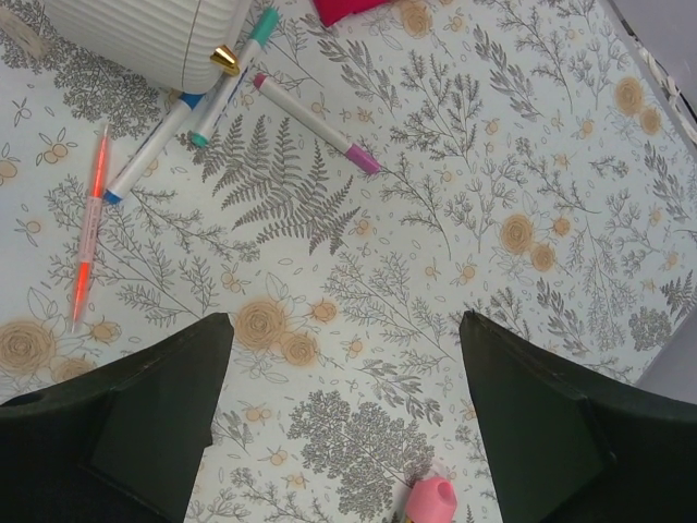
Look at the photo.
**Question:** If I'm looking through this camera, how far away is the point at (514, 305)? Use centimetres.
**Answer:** 43.2 centimetres.

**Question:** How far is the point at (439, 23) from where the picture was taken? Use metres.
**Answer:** 0.383 metres.

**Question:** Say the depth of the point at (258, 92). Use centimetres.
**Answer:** 34.3 centimetres.

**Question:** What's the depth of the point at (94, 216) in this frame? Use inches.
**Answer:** 12.1 inches.

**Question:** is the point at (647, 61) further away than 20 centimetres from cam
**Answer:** Yes.

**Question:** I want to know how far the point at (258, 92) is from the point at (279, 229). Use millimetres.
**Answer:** 111 millimetres.

